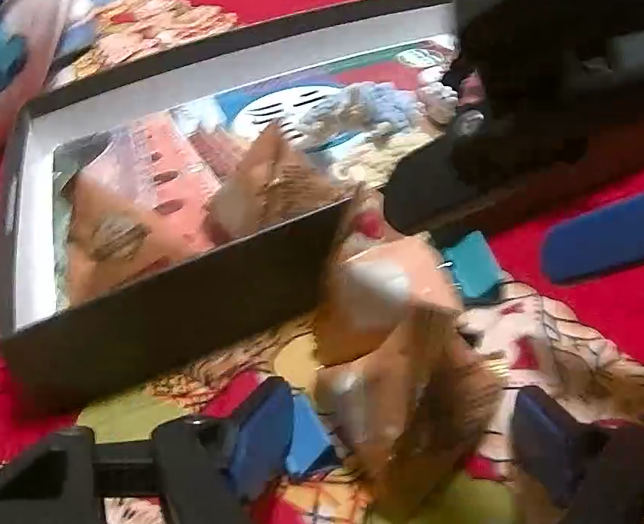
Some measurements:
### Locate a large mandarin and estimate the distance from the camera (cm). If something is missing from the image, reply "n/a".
n/a

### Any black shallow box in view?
yes

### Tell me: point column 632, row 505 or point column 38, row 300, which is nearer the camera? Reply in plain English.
Point column 632, row 505 is the nearer one.

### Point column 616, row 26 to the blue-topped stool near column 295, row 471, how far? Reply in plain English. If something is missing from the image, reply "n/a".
n/a

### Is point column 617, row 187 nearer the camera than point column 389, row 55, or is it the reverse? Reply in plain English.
point column 617, row 187

